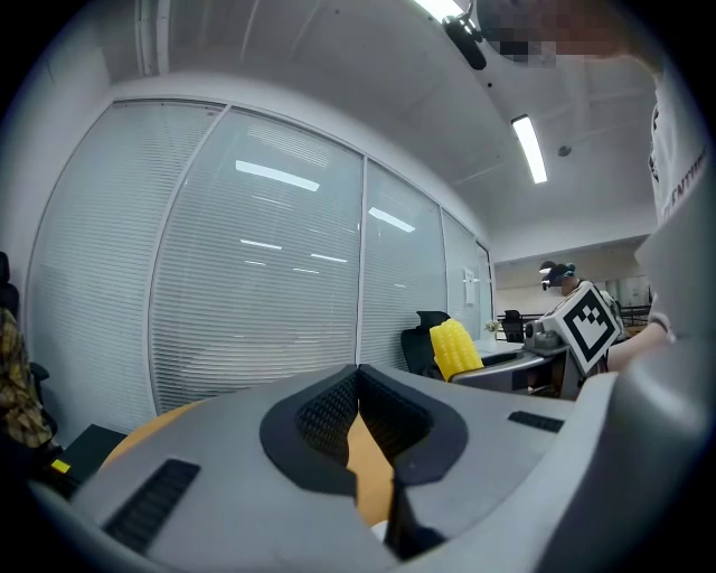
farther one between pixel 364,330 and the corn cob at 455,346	pixel 364,330
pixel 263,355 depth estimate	702 mm
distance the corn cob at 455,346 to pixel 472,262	2575 mm
